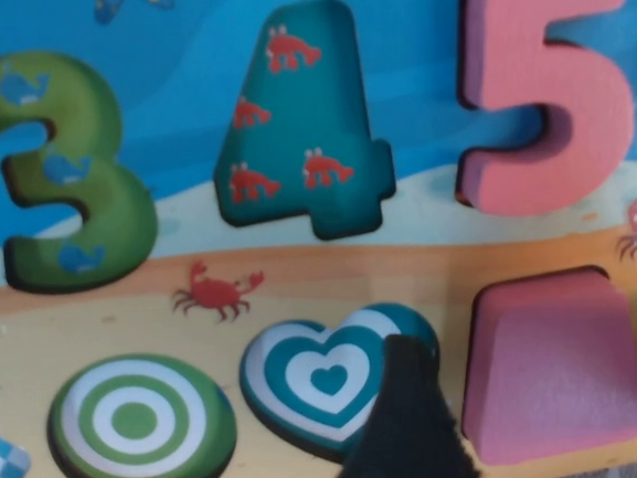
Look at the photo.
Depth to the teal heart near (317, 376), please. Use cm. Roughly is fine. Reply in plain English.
The teal heart near (317, 376) lies at roughly 13cm from the camera.

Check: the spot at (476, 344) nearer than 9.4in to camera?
yes

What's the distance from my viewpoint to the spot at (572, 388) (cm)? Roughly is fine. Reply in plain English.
Measured from the camera, the spot at (572, 388) is 12cm away.

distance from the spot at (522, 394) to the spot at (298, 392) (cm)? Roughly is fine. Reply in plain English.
From the spot at (522, 394) to the spot at (298, 392) it is 4cm.

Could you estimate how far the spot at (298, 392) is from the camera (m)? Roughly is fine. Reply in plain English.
From the lens, the spot at (298, 392) is about 0.13m away.

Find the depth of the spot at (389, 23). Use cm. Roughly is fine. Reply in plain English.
In camera coordinates, the spot at (389, 23) has a depth of 10cm.

